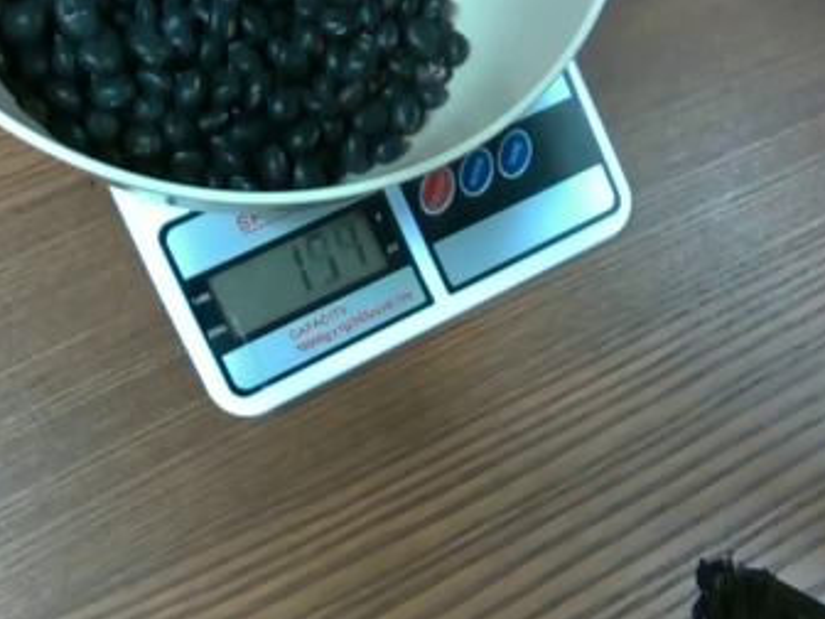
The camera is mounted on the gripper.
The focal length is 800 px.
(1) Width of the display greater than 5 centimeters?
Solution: no
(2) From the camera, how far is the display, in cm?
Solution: 24.2 centimeters
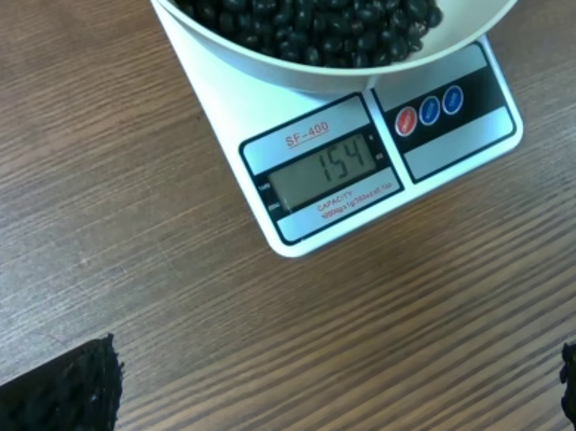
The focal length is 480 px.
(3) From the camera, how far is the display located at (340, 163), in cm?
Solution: 24.2 centimeters
